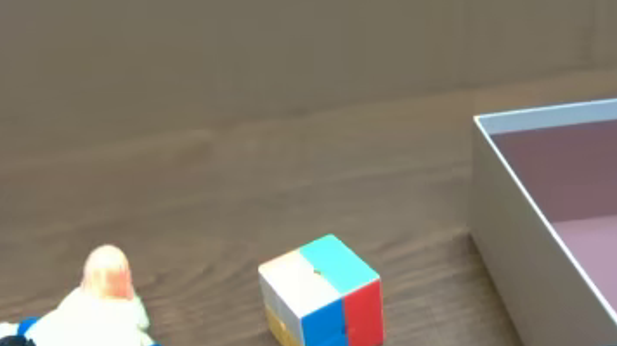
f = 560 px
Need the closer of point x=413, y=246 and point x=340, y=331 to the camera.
point x=340, y=331
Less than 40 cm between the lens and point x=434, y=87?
Nope
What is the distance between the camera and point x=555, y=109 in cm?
35.2
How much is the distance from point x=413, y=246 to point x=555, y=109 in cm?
12.8
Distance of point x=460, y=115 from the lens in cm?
55.9
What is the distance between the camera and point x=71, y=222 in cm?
46.5
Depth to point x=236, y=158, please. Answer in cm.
53.1
